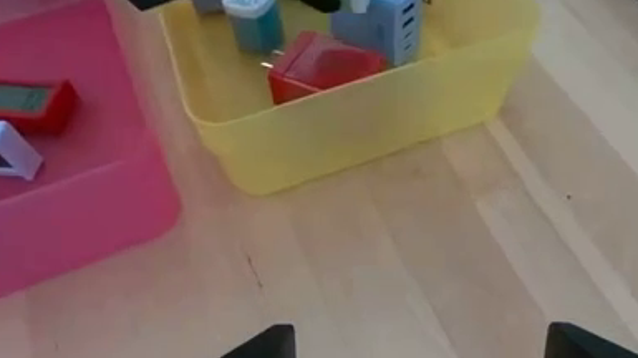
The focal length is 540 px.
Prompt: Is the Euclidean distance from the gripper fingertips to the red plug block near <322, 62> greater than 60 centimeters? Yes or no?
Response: No.

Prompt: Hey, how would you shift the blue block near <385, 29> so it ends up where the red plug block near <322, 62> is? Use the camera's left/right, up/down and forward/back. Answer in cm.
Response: Left 3.7 centimeters, down 2.5 centimeters, back 1.2 centimeters.

